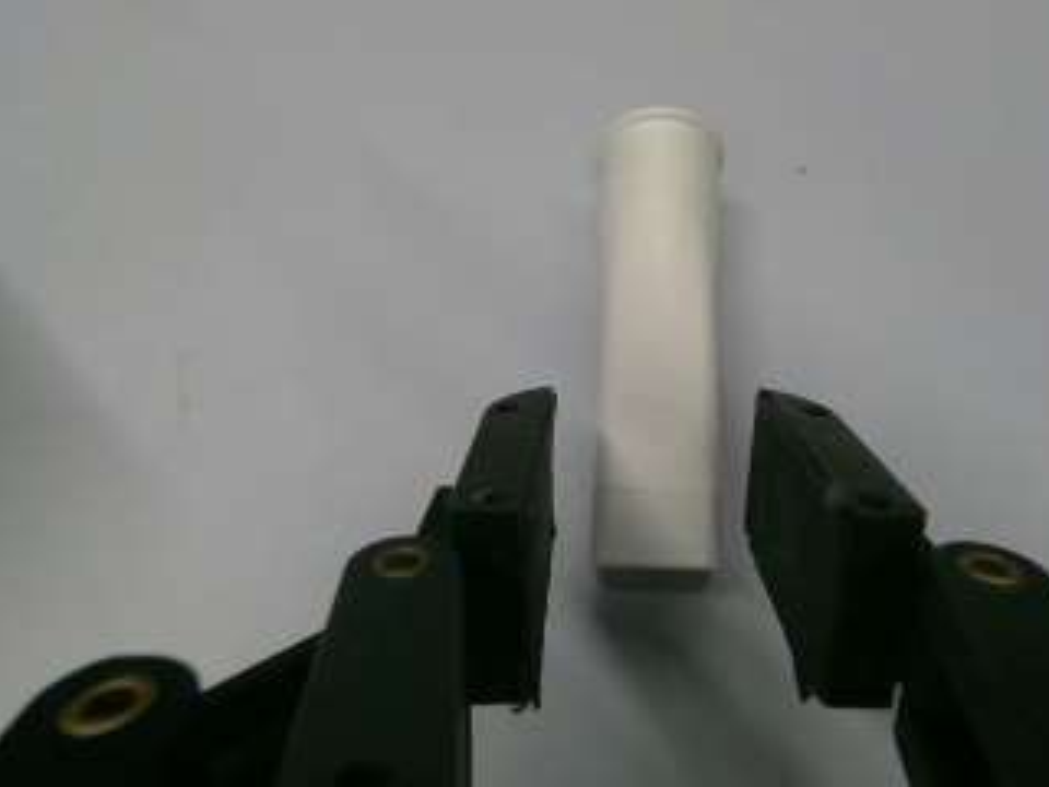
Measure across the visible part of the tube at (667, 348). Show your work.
Physical size: about 1.6 cm
Edges: (602, 348), (717, 349)
Apparent size = sqrt((717 - 602)^2 + (349 - 348)^2) = 115 px
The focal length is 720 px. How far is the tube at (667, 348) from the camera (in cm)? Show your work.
Depth = focal length * physical size / apparent size = 720 * 1.6 / 115 = 10.0 cm
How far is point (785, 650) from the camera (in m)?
0.118
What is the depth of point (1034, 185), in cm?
16.1
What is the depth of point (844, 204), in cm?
16.1
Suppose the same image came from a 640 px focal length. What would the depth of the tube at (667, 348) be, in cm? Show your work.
Depth = focal length * physical size / apparent size = 640 * 1.6 / 115 = 8.9 cm
